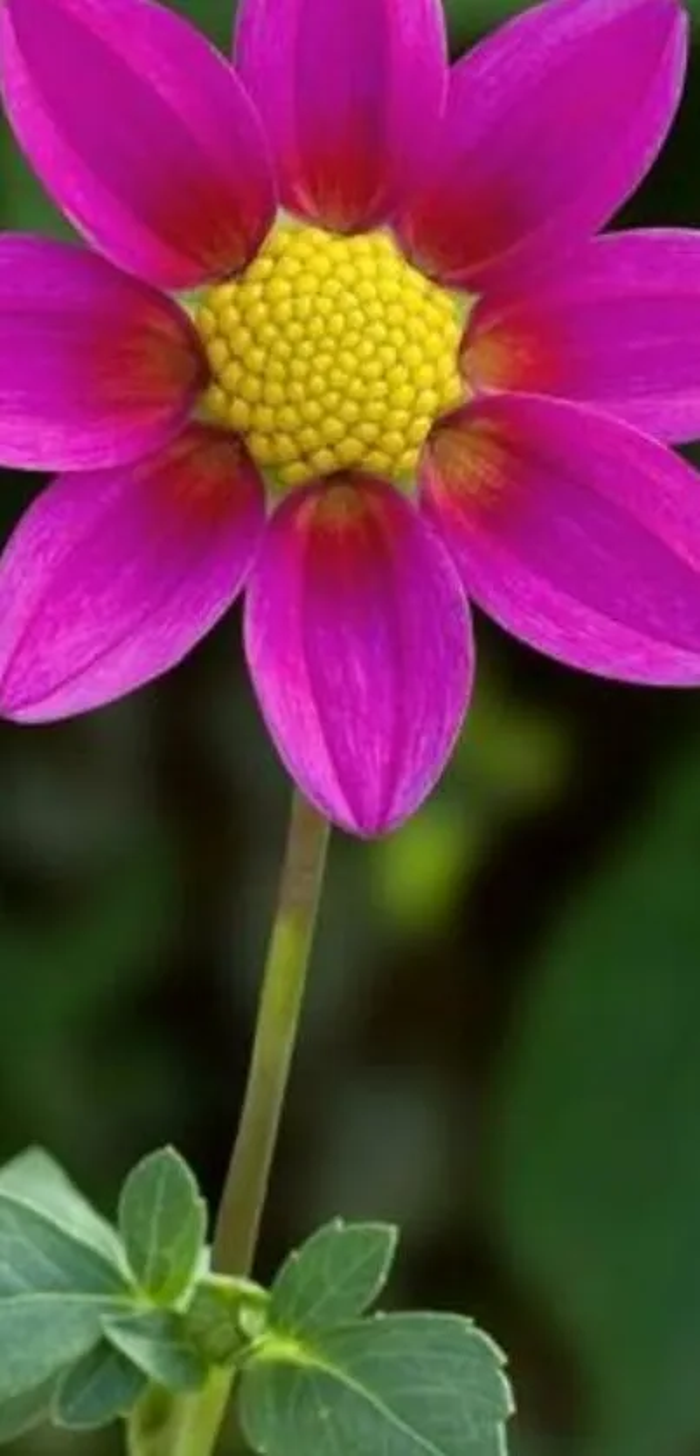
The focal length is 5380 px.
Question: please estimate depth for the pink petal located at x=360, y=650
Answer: ~412 mm.

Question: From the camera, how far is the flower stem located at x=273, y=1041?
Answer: ~426 mm.

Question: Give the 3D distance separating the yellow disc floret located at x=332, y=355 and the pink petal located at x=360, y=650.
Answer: ~23 mm.

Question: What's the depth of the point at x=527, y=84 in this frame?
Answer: ~412 mm.

